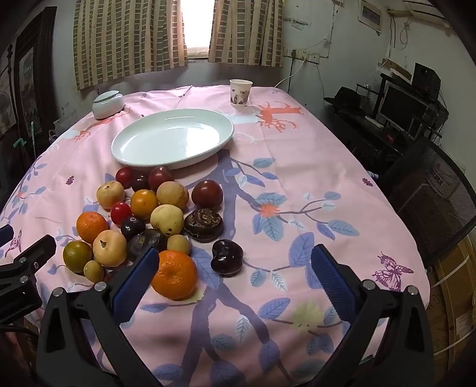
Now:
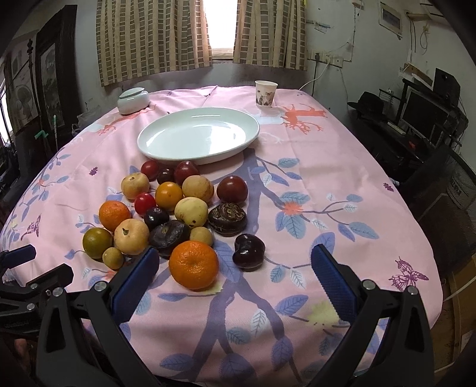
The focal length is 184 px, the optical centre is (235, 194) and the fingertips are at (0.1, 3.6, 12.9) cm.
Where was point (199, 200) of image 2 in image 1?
[173, 208]
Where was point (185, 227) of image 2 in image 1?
[162, 236]
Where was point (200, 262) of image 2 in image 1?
[178, 272]
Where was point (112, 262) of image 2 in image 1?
[93, 275]
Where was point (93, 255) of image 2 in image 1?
[74, 269]
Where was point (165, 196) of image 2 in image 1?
[140, 204]
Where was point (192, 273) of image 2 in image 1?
[171, 284]
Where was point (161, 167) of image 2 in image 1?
[136, 173]
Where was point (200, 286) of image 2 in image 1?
[180, 295]
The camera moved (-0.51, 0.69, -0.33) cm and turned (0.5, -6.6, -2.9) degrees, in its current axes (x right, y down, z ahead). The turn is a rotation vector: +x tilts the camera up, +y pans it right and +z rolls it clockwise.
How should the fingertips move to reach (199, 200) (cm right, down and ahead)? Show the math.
Match in image 1: (173, 208)
Lens distortion: small
With the camera's turn undone = (173, 208) rotated by (-0.5, 6.6, 2.9) degrees = (195, 207)
Shift in y = 207 − 200 = 7 px, too small to triangulate
Depth by eye ≈ 20.8 cm
Right of the camera = (x − centre x) × depth / focal length = (199 − 235) × 20.8 / 184 = -4.1 cm
Down from the camera = (y − centre y) × depth / focal length = (200 − 194) × 20.8 / 184 = 0.7 cm
Offset = (right, down, depth) − fingertips = (-4.1, 0.7, 20.8) − (0.1, 3.6, 12.9) = (-4.2, -2.9, 7.9) cm
If I closed now, would that point be between the fingertips? no
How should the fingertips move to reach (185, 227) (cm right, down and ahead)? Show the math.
Match in image 1: (162, 236)
Lens distortion: small
With the camera's turn undone = (162, 236) rotated by (-0.5, 6.6, 2.9) degrees = (183, 233)
Shift in y = 233 − 227 = 6 px, too small to triangulate
Depth by eye ≈ 18.5 cm
Right of the camera ≈ -5.2 cm
Down from the camera ≈ 3.4 cm
Offset = (right, down, depth) − fingertips = (-5.2, 3.4, 18.5) − (0.1, 3.6, 12.9) = (-5.3, -0.2, 5.6) cm
If I closed now, would that point be between the fingertips? no
